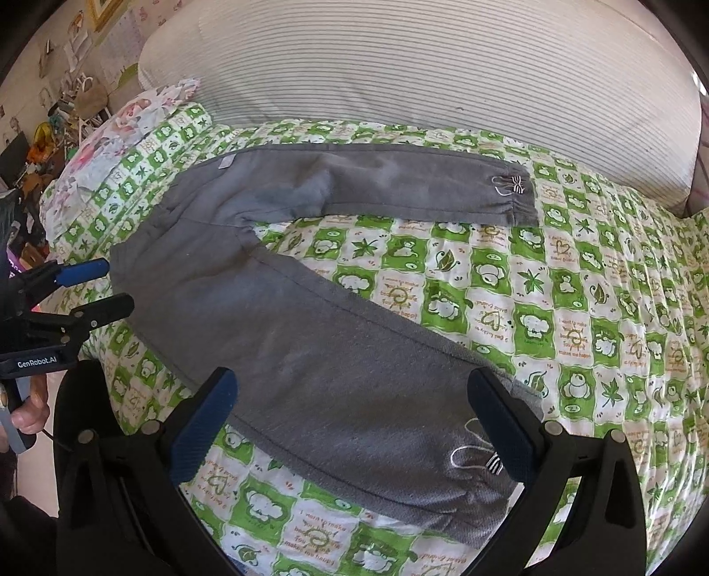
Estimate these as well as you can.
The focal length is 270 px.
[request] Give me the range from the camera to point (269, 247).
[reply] Approximately 31.0 cm.
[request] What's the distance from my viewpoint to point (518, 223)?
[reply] Approximately 23.0 cm.
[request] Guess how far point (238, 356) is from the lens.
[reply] Approximately 21.0 cm.
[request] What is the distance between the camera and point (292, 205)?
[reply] Approximately 31.1 cm.
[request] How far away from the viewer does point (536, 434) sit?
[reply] Approximately 6.0 cm.
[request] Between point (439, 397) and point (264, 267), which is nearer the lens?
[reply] Point (439, 397).
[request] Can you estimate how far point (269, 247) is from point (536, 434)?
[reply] Approximately 30.9 cm.
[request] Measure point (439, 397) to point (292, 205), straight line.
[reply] Approximately 26.2 cm.
